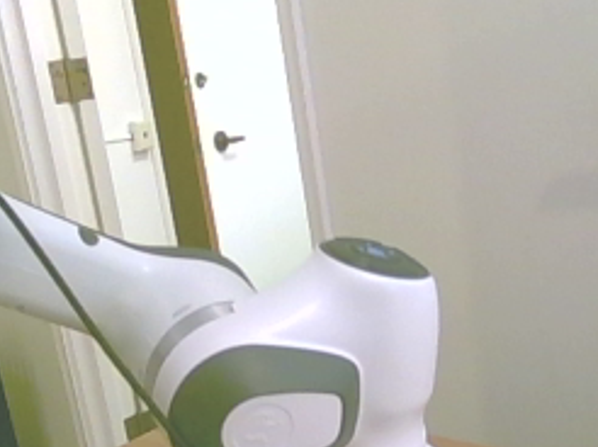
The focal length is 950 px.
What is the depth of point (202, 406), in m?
0.496
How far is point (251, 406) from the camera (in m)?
0.501
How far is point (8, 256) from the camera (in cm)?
52.9
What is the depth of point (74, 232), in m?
0.555
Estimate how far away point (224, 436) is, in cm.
50.2
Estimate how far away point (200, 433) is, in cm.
50.1
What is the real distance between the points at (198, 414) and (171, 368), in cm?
3.1
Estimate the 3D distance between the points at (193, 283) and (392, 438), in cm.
15.2
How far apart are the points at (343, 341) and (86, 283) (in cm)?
16.2
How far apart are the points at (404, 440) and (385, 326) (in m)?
0.082
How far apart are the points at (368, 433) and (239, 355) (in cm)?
10.4
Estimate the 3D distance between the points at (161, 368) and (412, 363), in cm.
14.2
